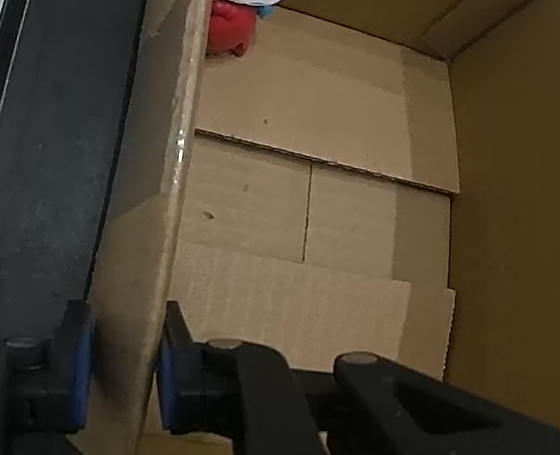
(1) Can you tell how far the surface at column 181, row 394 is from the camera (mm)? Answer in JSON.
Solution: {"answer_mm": 102}
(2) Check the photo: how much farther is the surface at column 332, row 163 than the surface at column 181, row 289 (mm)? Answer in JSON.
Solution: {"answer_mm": 40}
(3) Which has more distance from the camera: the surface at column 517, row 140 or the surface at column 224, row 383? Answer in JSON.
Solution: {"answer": "surface at column 517, row 140"}
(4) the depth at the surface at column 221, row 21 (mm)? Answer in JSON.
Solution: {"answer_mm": 223}
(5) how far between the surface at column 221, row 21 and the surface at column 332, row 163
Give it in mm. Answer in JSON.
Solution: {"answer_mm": 76}
